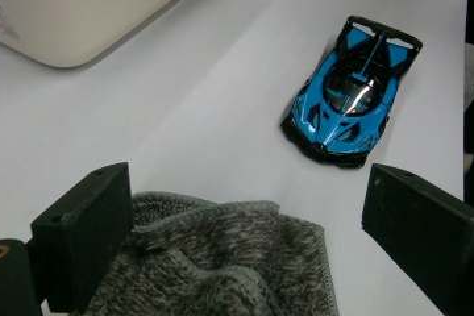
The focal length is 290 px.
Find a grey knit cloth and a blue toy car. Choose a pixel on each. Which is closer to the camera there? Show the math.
Grey knit cloth: pixel (229, 258), depth ≈ 13.9 cm
Blue toy car: pixel (333, 123), depth ≈ 20.7 cm
Comparison: 13.9 < 20.7
Closer to the camera: grey knit cloth
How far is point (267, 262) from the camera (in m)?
0.134
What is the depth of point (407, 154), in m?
0.223
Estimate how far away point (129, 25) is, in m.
0.262
